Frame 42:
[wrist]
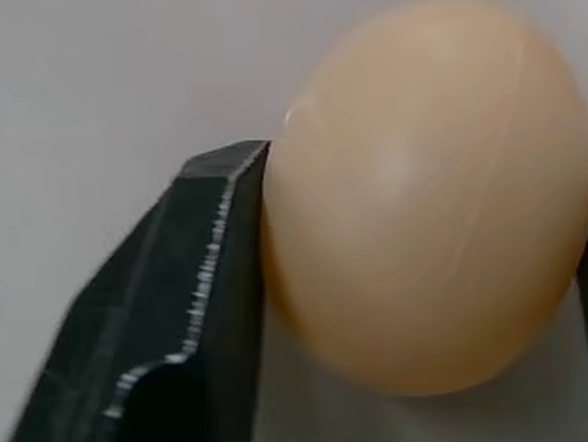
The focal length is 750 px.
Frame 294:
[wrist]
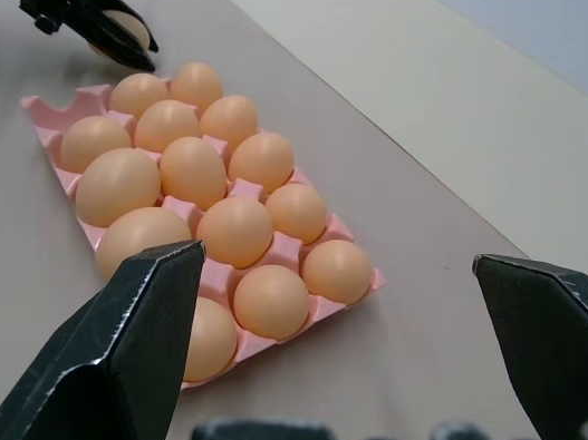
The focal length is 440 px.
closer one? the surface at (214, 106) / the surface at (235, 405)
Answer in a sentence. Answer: Between the surface at (235, 405) and the surface at (214, 106), the nearer to the camera turns out to be the surface at (235, 405).
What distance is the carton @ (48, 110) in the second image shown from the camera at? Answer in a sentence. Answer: The camera sees the carton @ (48, 110) in the second image shown at a depth of 11.9 in.
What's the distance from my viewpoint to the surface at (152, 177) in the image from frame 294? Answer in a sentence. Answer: In camera coordinates, the surface at (152, 177) in the image from frame 294 has a depth of 10.0 in.
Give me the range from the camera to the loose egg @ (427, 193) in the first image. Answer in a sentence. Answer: The estimated depth of the loose egg @ (427, 193) in the first image from the camera is 2.9 in.
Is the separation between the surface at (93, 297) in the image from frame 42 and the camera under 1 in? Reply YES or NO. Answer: NO.
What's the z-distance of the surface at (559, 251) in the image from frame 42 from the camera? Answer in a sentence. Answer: Looking through the camera, the surface at (559, 251) in the image from frame 42 is about 3.1 in away.
